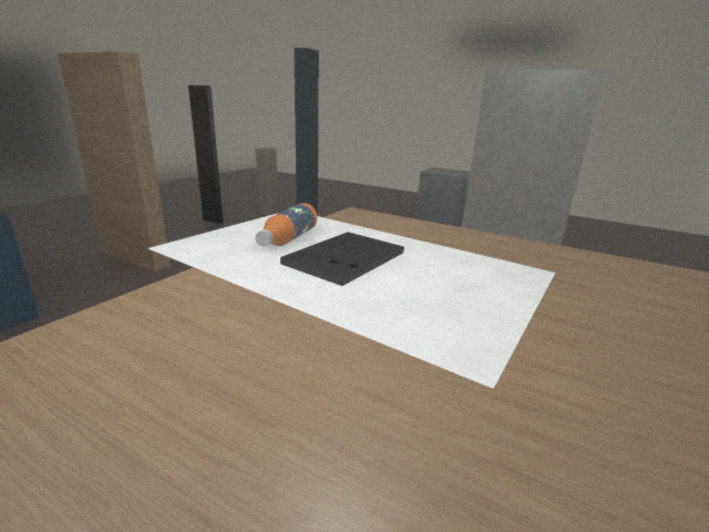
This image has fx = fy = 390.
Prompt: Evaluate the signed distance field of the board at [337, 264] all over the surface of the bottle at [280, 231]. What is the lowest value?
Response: 45 mm

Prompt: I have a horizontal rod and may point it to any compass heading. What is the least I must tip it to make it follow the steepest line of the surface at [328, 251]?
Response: 0°

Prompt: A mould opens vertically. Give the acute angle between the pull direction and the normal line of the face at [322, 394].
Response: 0°

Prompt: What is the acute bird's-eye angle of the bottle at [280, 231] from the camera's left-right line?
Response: 70°

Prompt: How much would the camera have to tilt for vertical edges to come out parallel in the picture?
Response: 23°

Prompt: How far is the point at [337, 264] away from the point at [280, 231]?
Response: 147 mm

